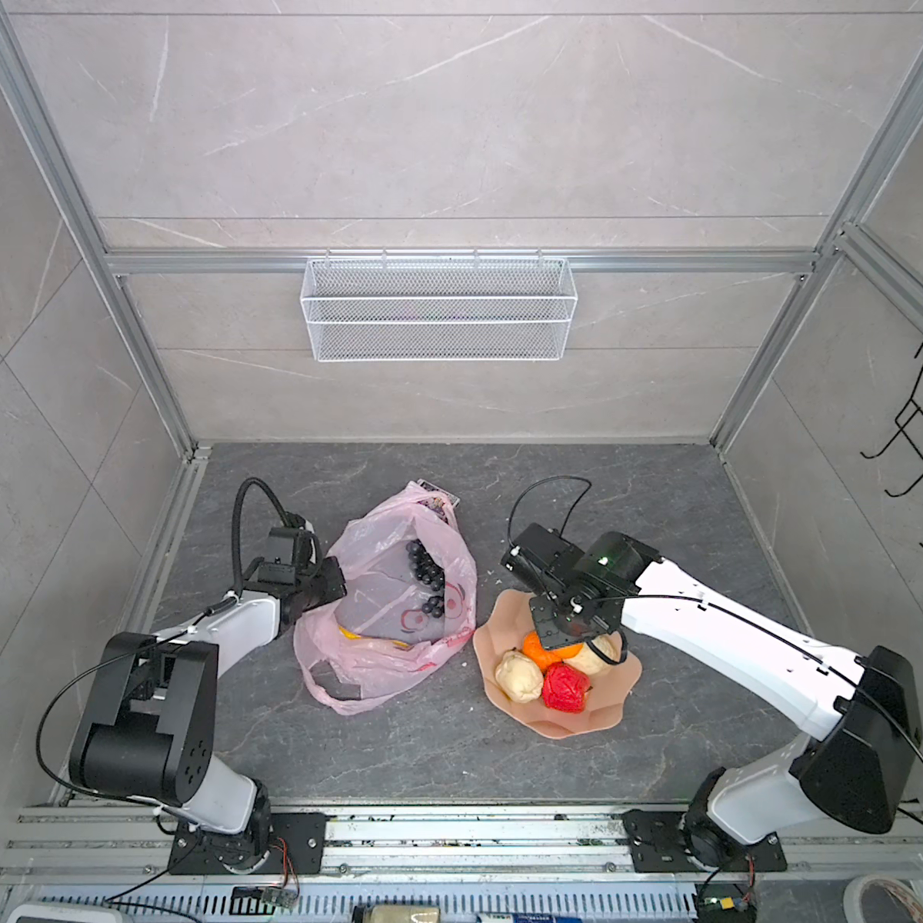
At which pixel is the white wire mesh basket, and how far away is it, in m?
(345, 321), 0.955 m
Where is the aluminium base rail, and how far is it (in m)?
(879, 863), 0.746 m
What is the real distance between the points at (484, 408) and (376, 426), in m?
0.24
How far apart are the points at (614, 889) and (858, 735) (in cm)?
47.1
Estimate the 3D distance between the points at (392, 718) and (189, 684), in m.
0.46
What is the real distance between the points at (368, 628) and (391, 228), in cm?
66.1
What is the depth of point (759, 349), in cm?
108.6
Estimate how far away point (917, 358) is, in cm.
75.2
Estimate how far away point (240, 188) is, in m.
0.86
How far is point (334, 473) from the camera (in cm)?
118.2
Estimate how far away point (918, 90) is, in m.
0.75
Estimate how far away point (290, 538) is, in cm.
74.3
